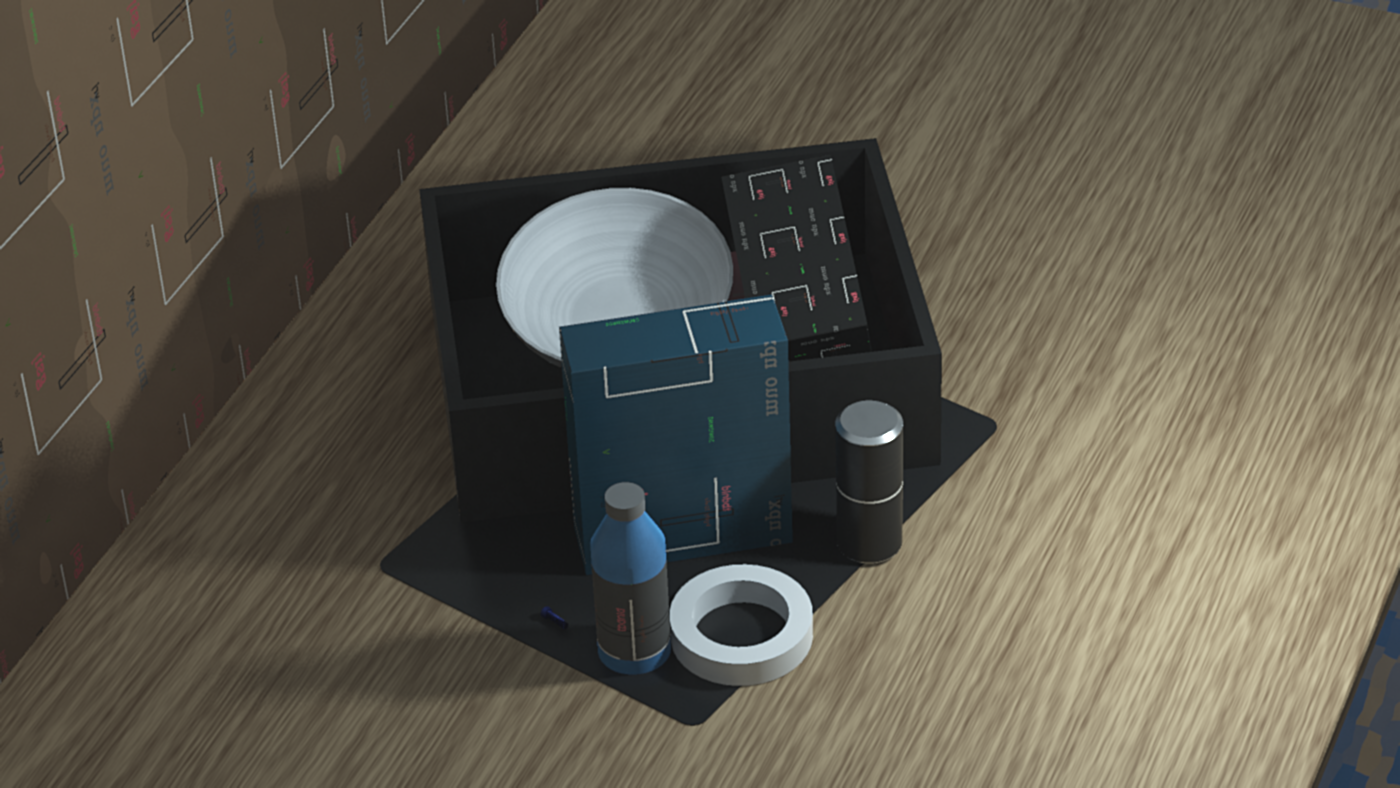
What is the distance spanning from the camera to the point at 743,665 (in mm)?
2736

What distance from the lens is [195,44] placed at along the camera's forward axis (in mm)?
3030

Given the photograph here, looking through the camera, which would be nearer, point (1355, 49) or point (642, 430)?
point (642, 430)

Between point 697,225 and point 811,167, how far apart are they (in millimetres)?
110

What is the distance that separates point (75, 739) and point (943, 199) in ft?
3.159

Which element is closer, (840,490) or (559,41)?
(840,490)

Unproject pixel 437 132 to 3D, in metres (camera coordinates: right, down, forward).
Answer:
(-0.262, -0.261, 3.541)

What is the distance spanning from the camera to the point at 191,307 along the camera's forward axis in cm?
313.5

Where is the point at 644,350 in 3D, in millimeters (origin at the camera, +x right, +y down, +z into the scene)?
(-43, -34, 2731)

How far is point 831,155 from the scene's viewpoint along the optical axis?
3080 millimetres

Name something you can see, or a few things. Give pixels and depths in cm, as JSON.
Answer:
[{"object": "bowl", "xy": [609, 263], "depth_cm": 300.4}, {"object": "can", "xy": [869, 481], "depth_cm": 278.9}]

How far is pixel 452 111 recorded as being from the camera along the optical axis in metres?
3.563

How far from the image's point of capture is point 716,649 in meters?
2.748

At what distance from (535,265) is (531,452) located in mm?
194

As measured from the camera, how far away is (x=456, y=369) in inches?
112.91

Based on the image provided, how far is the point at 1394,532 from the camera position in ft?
9.383

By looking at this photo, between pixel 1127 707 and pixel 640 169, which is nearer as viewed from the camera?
pixel 1127 707

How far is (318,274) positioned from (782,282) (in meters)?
0.634
